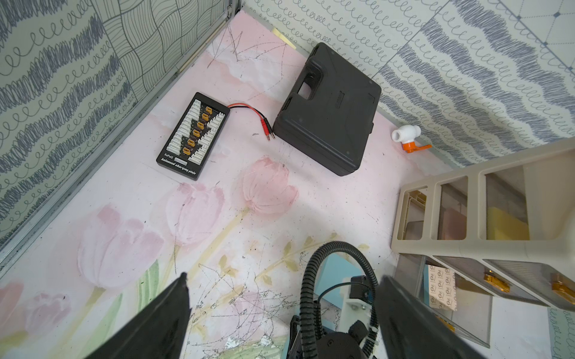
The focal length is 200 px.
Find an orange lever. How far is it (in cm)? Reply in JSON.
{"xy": [410, 147], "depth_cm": 52.7}
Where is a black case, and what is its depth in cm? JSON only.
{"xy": [326, 124], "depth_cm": 39.5}
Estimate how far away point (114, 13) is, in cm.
26.0
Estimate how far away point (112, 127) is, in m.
0.366
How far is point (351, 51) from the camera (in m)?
0.495
